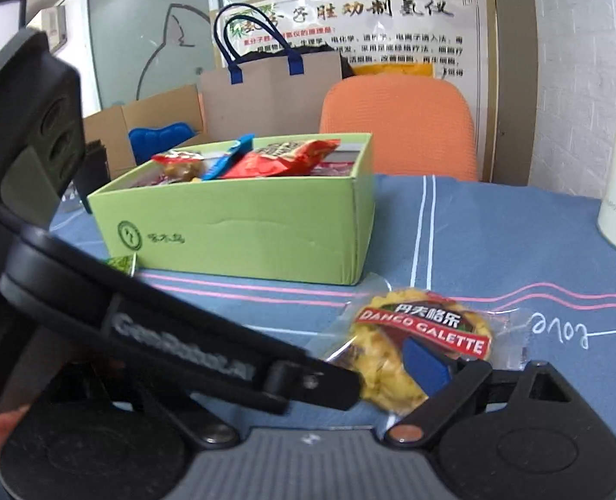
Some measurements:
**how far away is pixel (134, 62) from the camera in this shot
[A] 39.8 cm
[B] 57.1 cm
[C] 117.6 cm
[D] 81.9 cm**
C

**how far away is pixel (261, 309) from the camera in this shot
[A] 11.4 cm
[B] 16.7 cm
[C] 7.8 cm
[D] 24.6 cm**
D

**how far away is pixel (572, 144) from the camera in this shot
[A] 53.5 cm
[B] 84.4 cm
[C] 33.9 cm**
A

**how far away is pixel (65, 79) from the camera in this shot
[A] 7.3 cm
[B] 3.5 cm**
A

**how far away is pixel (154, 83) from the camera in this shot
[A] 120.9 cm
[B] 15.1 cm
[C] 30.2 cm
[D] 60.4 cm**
A

